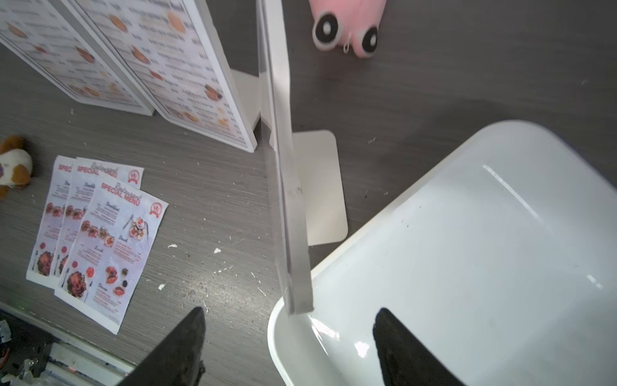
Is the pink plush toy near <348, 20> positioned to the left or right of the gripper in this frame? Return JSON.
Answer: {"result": "right"}
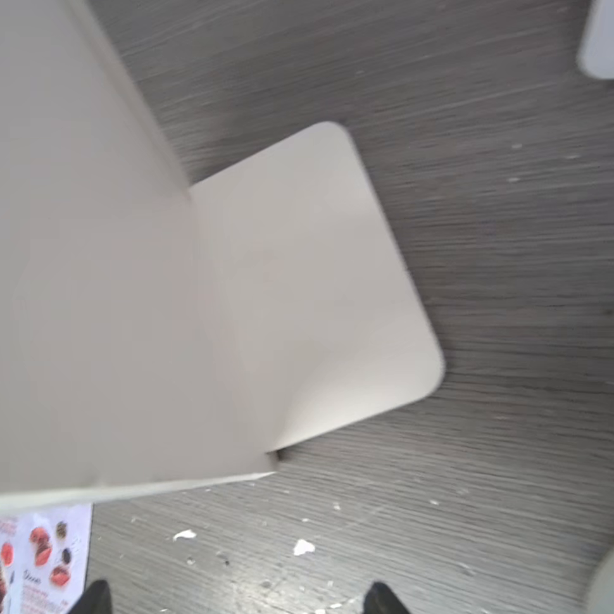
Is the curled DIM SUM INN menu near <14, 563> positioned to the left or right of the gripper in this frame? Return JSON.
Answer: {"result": "left"}
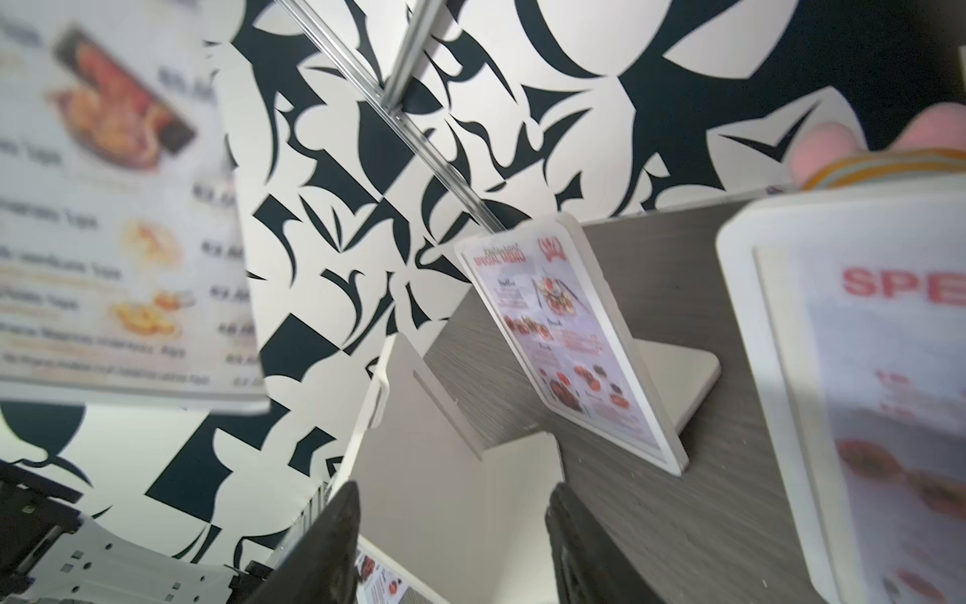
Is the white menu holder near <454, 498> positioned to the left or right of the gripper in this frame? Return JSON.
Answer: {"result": "left"}
